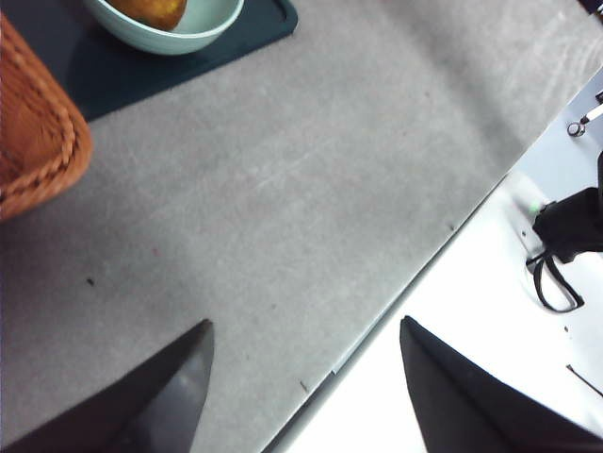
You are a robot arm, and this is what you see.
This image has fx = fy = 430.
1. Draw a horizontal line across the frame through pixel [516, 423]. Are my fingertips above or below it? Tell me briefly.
The fingertips appear above pixel [516, 423] in the frame.
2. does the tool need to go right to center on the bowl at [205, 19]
Nope
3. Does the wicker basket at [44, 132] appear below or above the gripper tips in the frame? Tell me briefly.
The wicker basket at [44, 132] appears above the gripper tips in the frame.
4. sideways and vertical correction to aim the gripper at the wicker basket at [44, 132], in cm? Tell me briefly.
Translate 14.9 centimeters left and 3.6 centimeters up.
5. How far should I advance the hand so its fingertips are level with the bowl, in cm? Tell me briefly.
About 28.2 centimeters along the axis.
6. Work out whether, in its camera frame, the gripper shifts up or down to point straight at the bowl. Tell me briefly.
Looks like up.
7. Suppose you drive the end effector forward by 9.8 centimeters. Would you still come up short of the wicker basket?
Yep
